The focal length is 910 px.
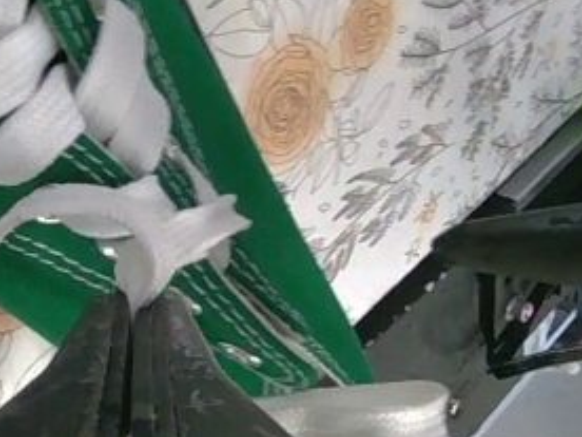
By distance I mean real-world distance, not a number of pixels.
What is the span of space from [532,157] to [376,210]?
0.135 metres

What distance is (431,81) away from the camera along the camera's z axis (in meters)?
0.341

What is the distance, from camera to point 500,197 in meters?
0.428

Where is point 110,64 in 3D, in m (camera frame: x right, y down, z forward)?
(-0.031, -0.027, 0.154)

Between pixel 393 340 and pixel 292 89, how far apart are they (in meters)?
0.141

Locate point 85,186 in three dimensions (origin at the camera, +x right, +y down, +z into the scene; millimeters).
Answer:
(-36, -5, 153)

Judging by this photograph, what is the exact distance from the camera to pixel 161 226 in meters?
0.153

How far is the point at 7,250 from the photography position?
0.159 metres

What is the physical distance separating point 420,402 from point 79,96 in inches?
3.18

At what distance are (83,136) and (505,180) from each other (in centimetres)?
29.5

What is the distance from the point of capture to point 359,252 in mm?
341

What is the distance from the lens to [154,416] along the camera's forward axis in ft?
0.301

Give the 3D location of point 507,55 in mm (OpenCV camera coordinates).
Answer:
(85, -66, 381)

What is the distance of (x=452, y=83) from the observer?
35.4 centimetres

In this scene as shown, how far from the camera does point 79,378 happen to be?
101mm

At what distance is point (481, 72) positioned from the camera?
36.9 cm

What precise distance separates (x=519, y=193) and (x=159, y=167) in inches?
11.64
